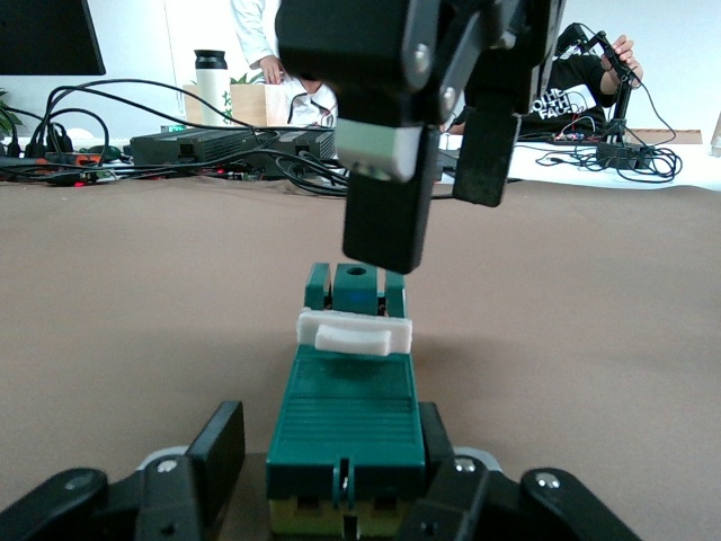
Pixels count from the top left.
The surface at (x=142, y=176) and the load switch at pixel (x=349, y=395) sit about twenty-four inches from each other.
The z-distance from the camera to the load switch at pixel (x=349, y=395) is six inches.
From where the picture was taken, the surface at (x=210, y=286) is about eleven inches away.
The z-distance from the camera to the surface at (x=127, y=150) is thirty-five inches.
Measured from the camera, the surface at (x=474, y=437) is six inches away.
